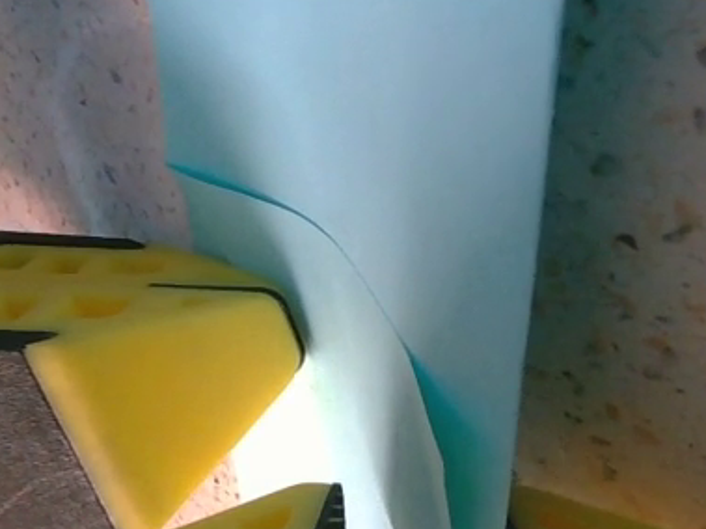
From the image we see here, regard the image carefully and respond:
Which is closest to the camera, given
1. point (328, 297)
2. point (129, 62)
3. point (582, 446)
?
point (582, 446)

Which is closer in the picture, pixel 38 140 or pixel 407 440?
pixel 407 440

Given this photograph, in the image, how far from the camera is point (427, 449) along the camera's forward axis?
103 mm

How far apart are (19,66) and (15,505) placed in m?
0.117

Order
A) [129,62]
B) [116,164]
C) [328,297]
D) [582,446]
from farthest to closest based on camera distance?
[116,164], [129,62], [328,297], [582,446]

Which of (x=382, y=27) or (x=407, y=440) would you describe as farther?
(x=407, y=440)

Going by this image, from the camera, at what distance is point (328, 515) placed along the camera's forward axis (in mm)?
82

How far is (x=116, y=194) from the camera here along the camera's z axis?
0.547ft

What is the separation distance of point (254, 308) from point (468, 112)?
5.4cm

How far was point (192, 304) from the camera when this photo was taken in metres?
0.115

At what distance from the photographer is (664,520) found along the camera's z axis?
0.276ft

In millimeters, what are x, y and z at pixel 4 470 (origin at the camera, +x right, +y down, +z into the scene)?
(-48, 28, 104)

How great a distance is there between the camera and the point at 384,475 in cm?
11.9

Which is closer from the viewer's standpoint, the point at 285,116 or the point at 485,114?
the point at 485,114

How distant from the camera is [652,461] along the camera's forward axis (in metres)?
0.082

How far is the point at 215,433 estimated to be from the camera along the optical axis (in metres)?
0.114

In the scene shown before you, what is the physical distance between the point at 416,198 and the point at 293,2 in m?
0.031

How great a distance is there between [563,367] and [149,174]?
0.096 meters

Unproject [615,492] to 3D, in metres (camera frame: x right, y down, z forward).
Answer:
(0.032, 0.028, 0.088)

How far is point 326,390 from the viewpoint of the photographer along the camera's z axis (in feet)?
0.412

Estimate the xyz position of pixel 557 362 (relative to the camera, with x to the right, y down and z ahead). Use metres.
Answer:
(0.025, 0.012, 0.087)

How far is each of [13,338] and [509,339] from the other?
6.6cm

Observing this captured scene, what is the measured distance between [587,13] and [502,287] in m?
0.032
